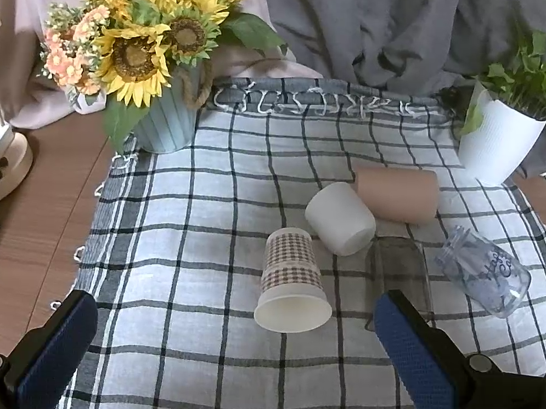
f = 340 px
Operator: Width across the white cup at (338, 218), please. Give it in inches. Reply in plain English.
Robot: The estimated width of the white cup at (338, 218) is 2.6 in.
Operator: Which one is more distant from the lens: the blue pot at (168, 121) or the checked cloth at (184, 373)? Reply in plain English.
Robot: Of the two, the blue pot at (168, 121) and the checked cloth at (184, 373), the farther is the blue pot.
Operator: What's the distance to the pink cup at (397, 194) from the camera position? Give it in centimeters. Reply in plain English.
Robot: The camera is separated from the pink cup at (397, 194) by 37.8 cm.
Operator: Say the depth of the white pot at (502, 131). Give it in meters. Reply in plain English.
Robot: The range from the camera to the white pot at (502, 131) is 0.382 m.
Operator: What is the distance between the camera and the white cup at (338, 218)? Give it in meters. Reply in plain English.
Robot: The z-distance from the camera to the white cup at (338, 218) is 0.354 m.
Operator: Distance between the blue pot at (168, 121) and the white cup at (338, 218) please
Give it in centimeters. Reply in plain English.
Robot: In the real scene, the blue pot at (168, 121) and the white cup at (338, 218) are separated by 27.1 cm, point to point.
